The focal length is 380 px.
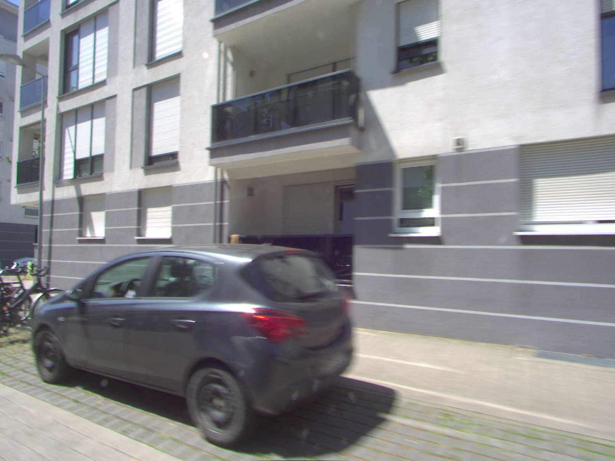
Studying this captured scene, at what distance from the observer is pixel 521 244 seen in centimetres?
581

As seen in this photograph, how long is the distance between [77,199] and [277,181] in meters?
7.08

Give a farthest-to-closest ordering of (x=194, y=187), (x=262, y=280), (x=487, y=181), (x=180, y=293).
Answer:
(x=194, y=187) → (x=487, y=181) → (x=180, y=293) → (x=262, y=280)

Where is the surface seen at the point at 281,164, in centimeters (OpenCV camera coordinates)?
(-57, -135, 813)

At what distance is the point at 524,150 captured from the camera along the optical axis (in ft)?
19.7

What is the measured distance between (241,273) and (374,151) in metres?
4.81

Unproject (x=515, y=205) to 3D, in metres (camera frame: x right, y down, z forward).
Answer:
(3.18, -0.37, 5.88)

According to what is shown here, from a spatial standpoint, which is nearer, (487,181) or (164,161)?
(487,181)

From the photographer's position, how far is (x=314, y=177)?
9.32m

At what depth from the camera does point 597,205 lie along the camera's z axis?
18.2ft

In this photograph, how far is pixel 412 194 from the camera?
274 inches

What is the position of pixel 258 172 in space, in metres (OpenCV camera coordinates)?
(-1.10, -1.24, 8.43)

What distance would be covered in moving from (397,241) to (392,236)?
0.12 metres

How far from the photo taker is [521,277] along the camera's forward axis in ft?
18.9

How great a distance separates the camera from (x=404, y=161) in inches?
274

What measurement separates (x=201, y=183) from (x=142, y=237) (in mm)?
2526

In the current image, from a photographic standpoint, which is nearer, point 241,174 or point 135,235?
point 241,174

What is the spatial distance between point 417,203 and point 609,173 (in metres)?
2.71

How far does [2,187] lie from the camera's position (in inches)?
1045

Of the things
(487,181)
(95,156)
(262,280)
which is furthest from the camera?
(95,156)

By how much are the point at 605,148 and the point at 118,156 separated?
11.4 meters

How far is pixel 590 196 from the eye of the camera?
5.58 metres

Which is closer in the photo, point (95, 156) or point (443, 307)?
point (443, 307)
